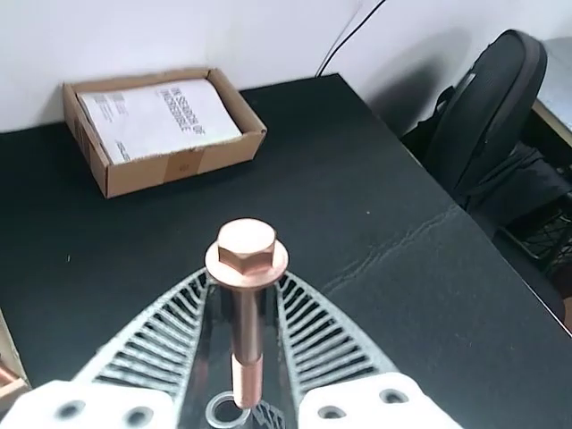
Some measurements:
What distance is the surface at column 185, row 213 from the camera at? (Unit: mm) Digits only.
434
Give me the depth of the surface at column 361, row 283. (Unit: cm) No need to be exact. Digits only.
47
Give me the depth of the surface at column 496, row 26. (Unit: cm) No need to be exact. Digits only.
92
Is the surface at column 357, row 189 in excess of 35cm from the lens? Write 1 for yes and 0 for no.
1
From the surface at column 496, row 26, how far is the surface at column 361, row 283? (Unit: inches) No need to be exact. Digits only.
31
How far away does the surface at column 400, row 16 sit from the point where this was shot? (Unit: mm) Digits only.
678
